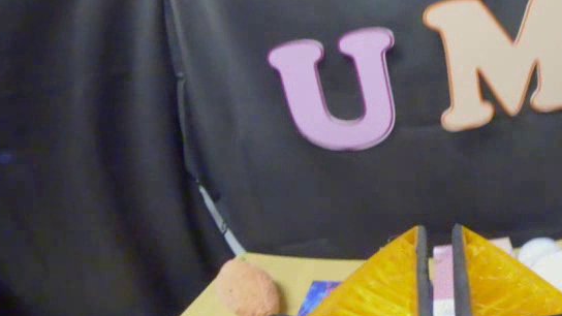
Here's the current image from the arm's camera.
<question>Range to the surface at 551,125, in inches? Roughly is fine.</question>
<answer>approximately 22 inches</answer>
<question>Say how much deeper the surface at 220,179 sits than the surface at 434,74. In inches, please. Roughly is fine.</question>
<answer>approximately 15 inches</answer>
<question>What's the range from the camera to the surface at 479,218, in inches? Roughly is fine.</question>
<answer>approximately 29 inches</answer>
